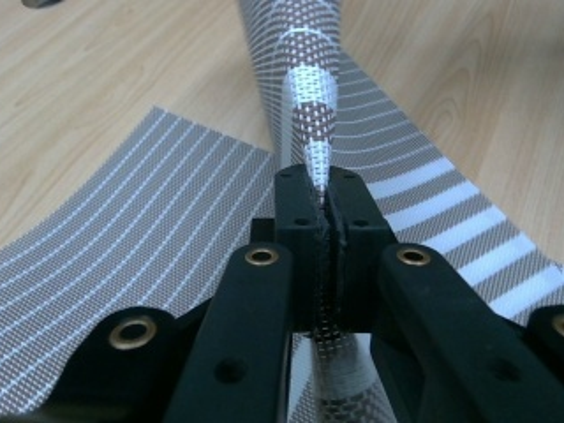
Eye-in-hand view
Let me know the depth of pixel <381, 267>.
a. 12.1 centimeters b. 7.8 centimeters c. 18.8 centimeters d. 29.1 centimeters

b

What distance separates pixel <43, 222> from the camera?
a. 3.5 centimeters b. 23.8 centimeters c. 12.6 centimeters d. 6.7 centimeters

b

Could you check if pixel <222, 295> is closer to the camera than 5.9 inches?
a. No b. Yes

b

